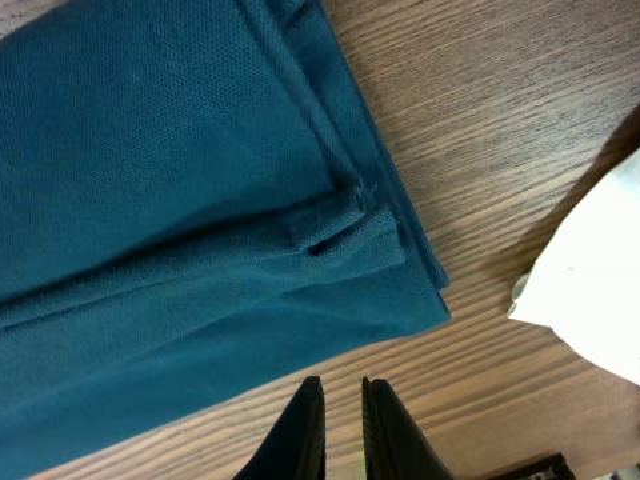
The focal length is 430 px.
9cm: is the spot at pixel (507, 319) farther than that from the camera? Answer yes or no. Answer: Yes.
Between the spot at pixel (35, 27) and the spot at pixel (355, 31), what's the distance? Answer: 9.5cm.
Estimate depth: the spot at pixel (299, 194). Answer: 16.3cm.
Of the spot at pixel (370, 391) and the spot at pixel (46, 458), which sits deeper in the scene? Answer: The spot at pixel (46, 458).
Along the viewing direction, how far away is the spot at pixel (355, 31)? Answer: 14.2cm.
